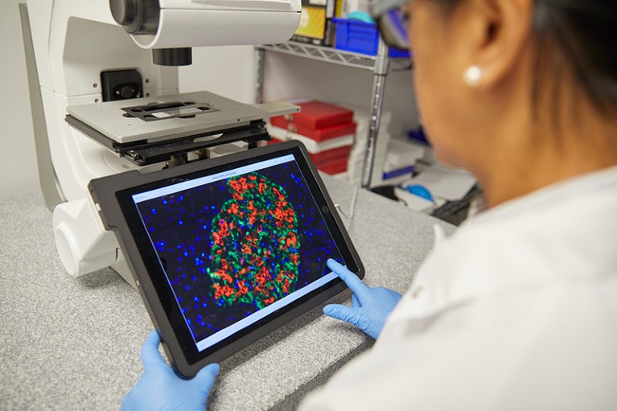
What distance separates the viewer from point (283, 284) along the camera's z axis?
0.68 metres

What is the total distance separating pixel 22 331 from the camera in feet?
2.11

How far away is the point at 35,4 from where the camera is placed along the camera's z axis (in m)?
0.80

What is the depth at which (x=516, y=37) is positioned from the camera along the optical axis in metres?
0.33

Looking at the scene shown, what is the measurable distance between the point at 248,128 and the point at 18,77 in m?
0.62

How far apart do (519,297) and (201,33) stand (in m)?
0.50

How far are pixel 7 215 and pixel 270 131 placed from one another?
3.18ft

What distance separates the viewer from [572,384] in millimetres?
343

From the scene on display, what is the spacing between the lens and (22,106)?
1074mm

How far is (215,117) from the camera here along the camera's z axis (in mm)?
778

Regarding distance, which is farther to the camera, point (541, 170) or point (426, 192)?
point (426, 192)

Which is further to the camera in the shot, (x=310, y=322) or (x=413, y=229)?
(x=413, y=229)

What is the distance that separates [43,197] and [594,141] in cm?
108

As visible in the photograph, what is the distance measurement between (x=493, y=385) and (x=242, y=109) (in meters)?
0.64

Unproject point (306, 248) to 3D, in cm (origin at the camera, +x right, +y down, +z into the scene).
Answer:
(0, 7, 73)

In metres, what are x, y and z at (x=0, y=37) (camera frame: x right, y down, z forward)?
(-0.67, -0.37, 0.99)

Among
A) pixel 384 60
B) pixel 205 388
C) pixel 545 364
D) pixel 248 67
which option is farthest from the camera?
pixel 248 67

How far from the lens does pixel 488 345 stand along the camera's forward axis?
342 millimetres

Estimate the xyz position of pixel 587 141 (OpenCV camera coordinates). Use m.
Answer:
(0.21, -0.05, 0.34)

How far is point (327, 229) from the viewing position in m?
0.77

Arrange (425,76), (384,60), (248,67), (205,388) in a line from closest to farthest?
(425,76) → (205,388) → (384,60) → (248,67)

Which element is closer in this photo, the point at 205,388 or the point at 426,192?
the point at 205,388

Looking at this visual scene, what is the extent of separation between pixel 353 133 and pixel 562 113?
137 cm
